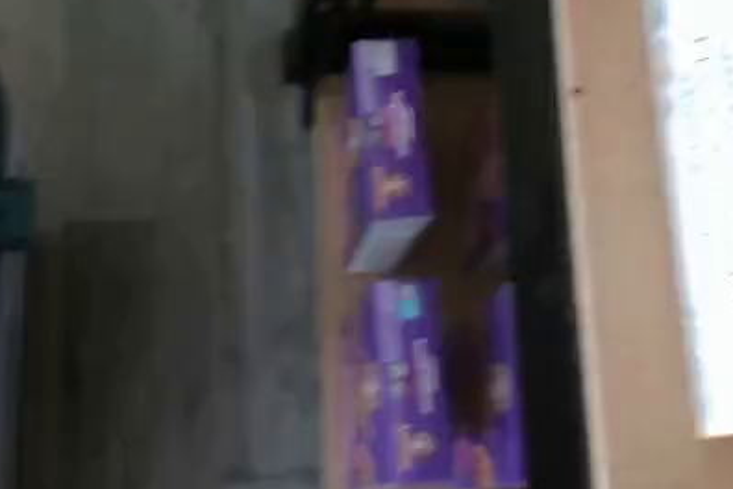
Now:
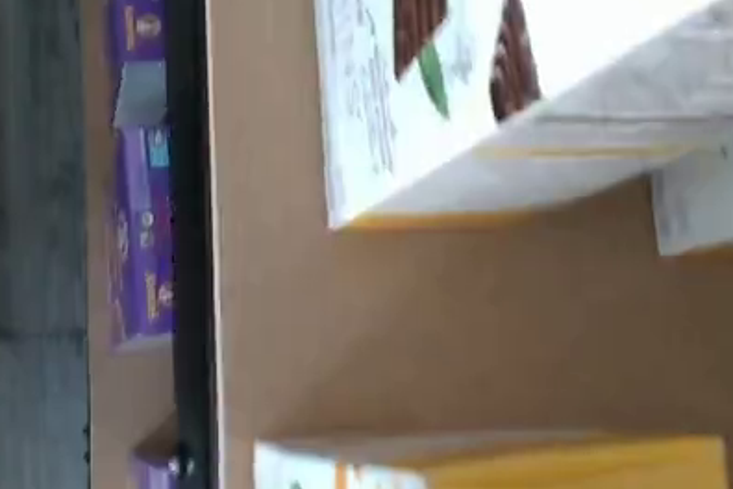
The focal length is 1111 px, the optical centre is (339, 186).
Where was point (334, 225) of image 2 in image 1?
[704, 433]
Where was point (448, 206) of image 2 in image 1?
out of view
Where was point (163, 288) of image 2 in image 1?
[417, 438]
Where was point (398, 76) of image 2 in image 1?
out of view
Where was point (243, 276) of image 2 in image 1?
[628, 482]
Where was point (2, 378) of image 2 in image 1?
out of view
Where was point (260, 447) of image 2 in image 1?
out of view
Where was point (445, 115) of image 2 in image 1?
out of view
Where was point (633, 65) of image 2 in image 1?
out of view
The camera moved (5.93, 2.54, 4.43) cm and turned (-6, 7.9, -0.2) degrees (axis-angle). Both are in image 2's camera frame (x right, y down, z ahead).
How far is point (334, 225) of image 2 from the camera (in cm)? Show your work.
Same point in image 1: (704, 433)
Lens distortion: small
Corrected for the turn = (704, 433) rotated by (6, -7.9, 0.2) degrees = (535, 308)
Parallax in x = 535 - 334 = 201 px
Pixels from centre = 535 - 339 = 196 px
Depth = (focal length * move right - pixels from centre * move ahead) / parallax = (1111 * 5.93 - 196 * 4.43) / 201 = (6588.23 - 868.28) / 201 = 5719.95 / 201 = 28.5 cm
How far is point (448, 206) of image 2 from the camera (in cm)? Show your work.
Same point in image 1: out of view, so can't triangulate
Depth: about 25.8 cm
